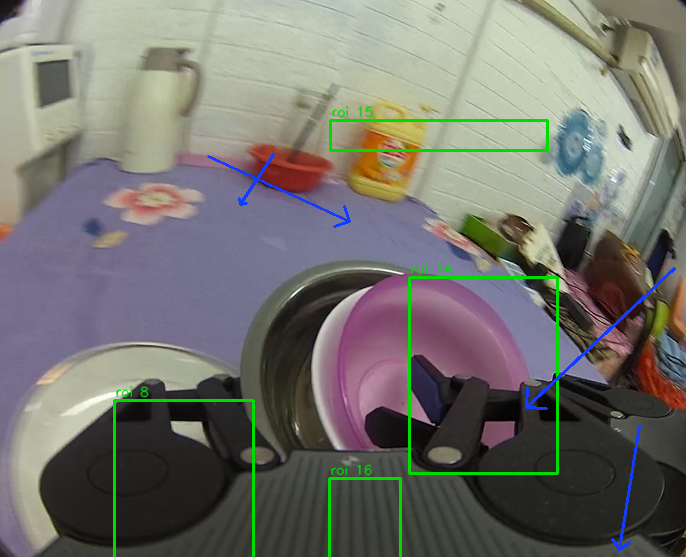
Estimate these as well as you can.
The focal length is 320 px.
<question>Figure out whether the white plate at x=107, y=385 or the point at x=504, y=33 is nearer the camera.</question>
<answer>The white plate at x=107, y=385.</answer>
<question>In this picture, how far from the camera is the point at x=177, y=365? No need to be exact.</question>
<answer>183 mm.</answer>
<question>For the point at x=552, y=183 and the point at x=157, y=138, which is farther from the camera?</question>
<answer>The point at x=552, y=183.</answer>
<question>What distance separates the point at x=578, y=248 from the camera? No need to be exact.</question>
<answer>1241 mm.</answer>
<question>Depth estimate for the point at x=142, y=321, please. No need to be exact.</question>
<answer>235 mm.</answer>
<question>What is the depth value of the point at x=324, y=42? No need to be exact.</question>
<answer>583 mm.</answer>
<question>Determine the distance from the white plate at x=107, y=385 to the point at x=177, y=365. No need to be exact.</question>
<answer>55 mm.</answer>
